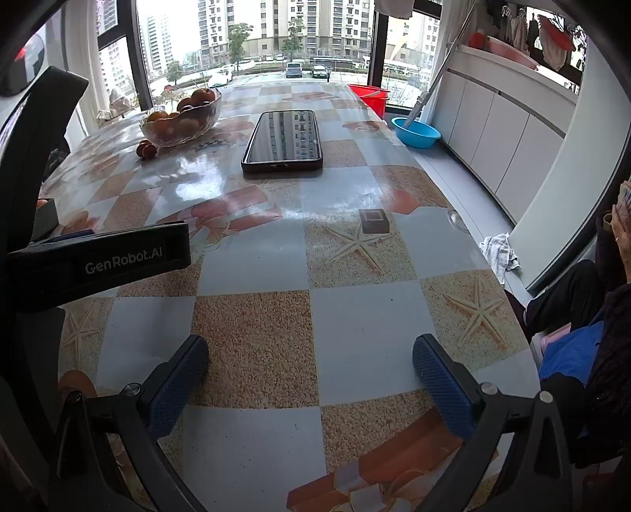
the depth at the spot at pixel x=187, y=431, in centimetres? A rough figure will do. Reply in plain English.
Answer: The distance between the lens and the spot at pixel x=187, y=431 is 8 cm.
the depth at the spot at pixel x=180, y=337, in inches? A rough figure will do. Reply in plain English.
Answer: Measured from the camera, the spot at pixel x=180, y=337 is 5 in away.
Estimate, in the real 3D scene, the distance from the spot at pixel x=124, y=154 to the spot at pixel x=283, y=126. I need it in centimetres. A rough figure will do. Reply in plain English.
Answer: In the real scene, the spot at pixel x=124, y=154 and the spot at pixel x=283, y=126 are separated by 27 cm, point to point.
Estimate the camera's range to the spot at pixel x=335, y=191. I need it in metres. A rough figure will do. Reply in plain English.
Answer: The depth of the spot at pixel x=335, y=191 is 0.19 m.
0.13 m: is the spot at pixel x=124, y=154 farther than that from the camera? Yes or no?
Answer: Yes
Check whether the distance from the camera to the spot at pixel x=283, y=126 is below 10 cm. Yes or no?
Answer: No
